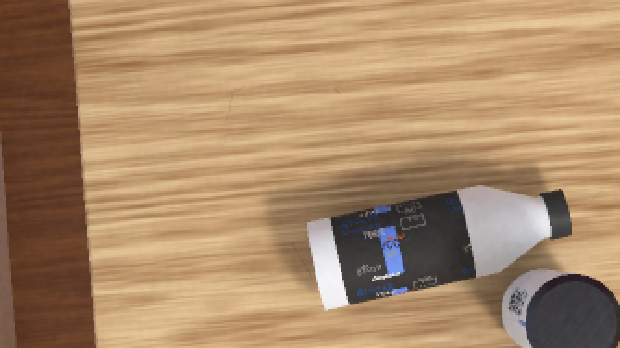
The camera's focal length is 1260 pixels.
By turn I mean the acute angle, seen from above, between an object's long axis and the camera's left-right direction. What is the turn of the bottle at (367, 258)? 12 degrees.
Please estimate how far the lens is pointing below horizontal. 86 degrees.
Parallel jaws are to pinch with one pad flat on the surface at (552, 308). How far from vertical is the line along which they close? 0 degrees.
